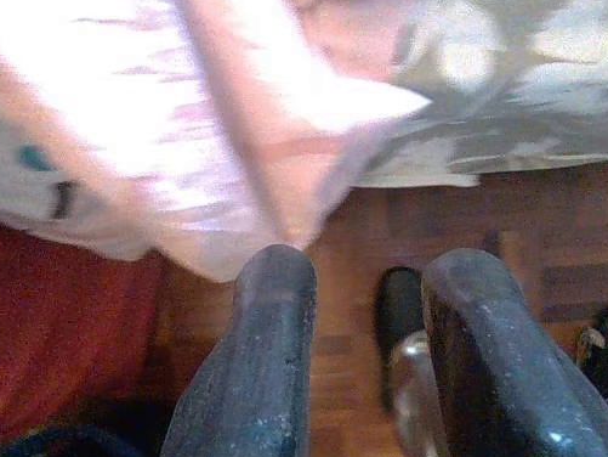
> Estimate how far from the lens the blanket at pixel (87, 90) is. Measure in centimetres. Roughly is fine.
16
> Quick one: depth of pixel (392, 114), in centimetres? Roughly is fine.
23
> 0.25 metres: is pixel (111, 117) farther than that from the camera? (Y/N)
N
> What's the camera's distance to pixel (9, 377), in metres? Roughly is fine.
0.40
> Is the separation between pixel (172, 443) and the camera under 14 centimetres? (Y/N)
Y
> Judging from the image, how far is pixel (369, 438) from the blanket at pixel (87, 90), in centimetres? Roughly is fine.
64
